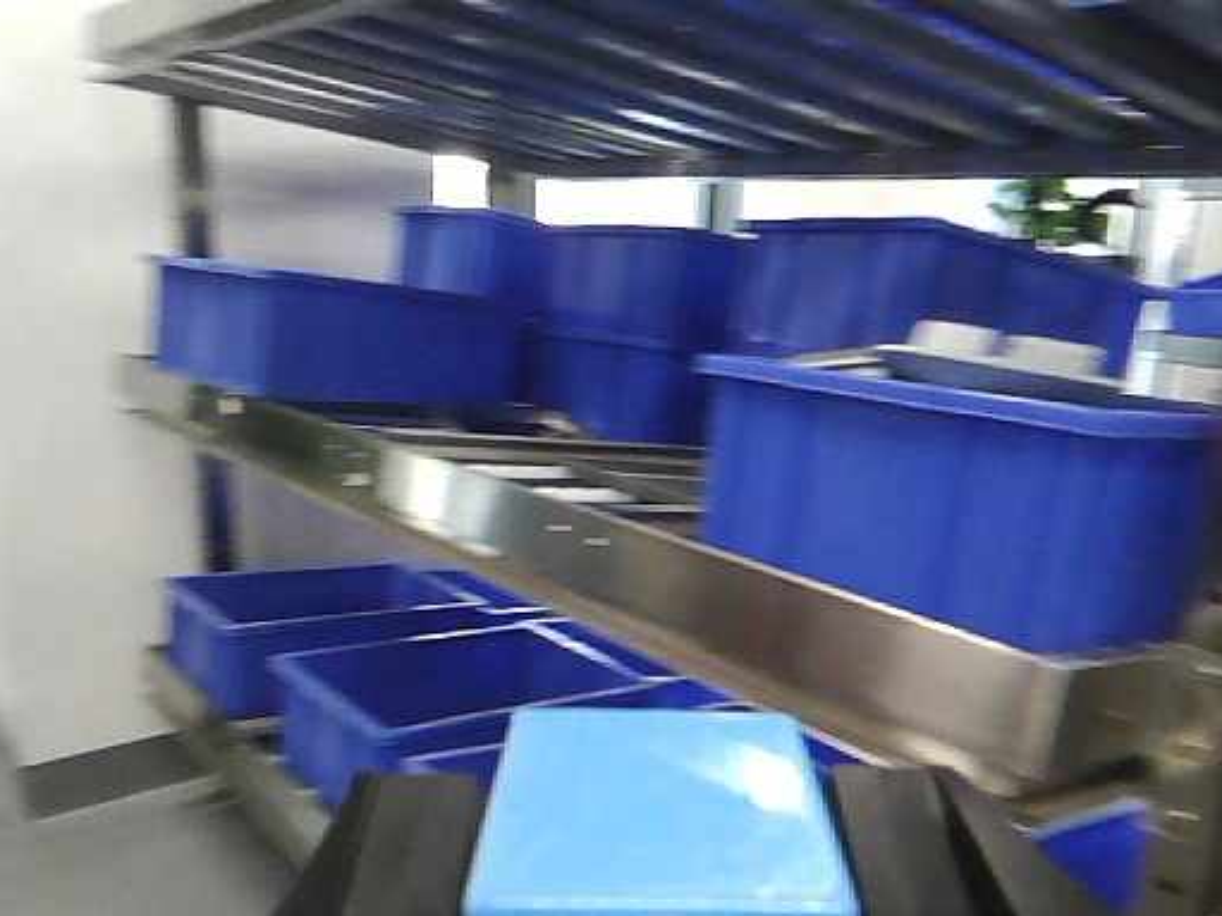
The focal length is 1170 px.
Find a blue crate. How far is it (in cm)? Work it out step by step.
Pixel: (1034, 524)
Endpoints: (940, 618), (961, 389)
Size in pixels = √((961 − 940)² + (618 − 389)²) = 230 px
Real size ≈ 15.3 cm
Depth = focal length × real size / size in pixels = 1170 × 15.3 / 230 = 77.8 cm
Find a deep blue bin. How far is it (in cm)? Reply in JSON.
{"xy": [278, 603], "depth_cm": 210.7}
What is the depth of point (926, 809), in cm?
10.5
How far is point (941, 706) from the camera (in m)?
0.77
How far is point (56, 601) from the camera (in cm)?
203.4
